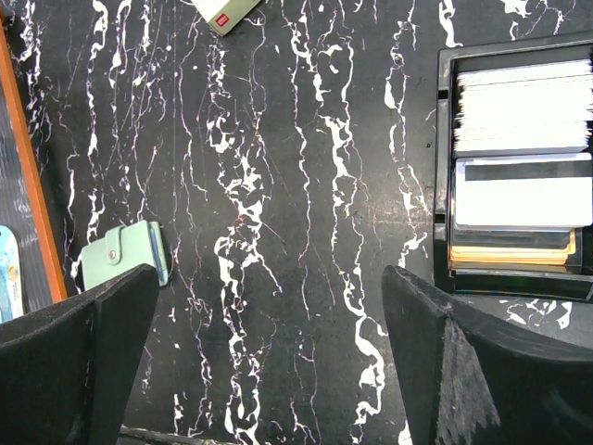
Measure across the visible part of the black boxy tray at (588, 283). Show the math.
Actual size ≈ 18.4 cm
Edge pixels: (539, 38), (539, 297)
Size in pixels = 297 - 38 = 259 px
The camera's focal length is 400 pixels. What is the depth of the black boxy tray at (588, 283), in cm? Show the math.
Distance from the camera = focal length * actual size / size in pixels = 400 * 18.4 / 259 = 28.4 cm
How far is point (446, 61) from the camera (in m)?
0.286
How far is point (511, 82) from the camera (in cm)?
28.8
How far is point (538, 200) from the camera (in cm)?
30.0
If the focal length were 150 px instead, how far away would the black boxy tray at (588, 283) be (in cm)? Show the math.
Distance from the camera = focal length * actual size / size in pixels = 150 * 18.4 / 259 = 10.7 cm
